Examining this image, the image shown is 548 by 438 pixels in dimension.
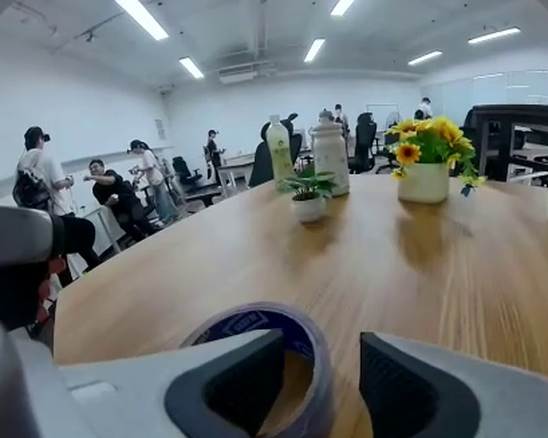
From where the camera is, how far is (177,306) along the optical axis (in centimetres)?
22.3

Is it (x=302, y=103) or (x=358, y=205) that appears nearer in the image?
(x=358, y=205)

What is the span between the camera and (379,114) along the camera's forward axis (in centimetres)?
481.7

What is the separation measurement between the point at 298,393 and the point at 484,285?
0.636 ft

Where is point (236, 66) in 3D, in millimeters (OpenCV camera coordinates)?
(-1123, -3886, 4704)

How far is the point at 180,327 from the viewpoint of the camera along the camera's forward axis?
0.190 meters

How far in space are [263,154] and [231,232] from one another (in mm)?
1147

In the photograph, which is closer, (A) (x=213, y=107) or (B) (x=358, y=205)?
(B) (x=358, y=205)

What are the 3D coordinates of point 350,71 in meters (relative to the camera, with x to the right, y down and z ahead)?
(1.837, -4.054, 4.604)

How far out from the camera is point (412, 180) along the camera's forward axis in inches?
12.39

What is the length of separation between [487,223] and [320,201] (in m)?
0.279

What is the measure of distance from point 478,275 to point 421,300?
0.259ft

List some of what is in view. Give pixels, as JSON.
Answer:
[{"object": "tape", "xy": [283, 355]}]

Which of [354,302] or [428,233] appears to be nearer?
[354,302]

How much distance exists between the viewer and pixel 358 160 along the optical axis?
106.06 inches

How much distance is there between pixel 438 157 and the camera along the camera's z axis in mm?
278

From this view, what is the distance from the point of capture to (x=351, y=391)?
0.095 meters

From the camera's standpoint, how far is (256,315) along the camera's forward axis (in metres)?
0.130
